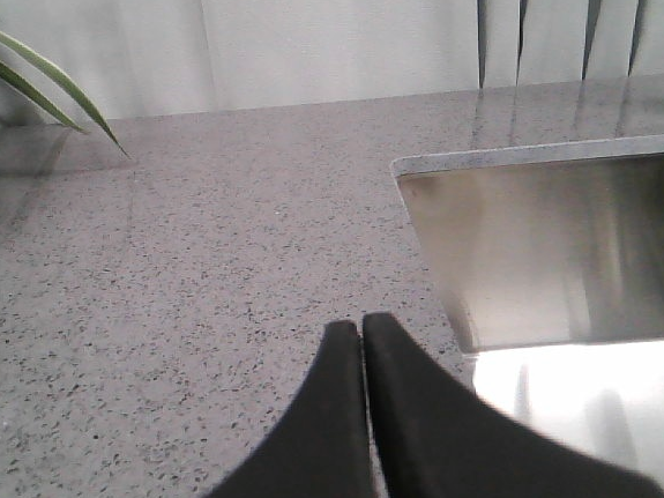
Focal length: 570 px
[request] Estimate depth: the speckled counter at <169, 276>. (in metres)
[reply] 0.324 m
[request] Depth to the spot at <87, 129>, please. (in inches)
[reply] 22.6 in
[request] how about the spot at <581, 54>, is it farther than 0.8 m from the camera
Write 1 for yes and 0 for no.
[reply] 0
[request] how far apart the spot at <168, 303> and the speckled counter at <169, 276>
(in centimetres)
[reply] 2.8 cm
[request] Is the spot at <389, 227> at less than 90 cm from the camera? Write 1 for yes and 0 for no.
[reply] 1
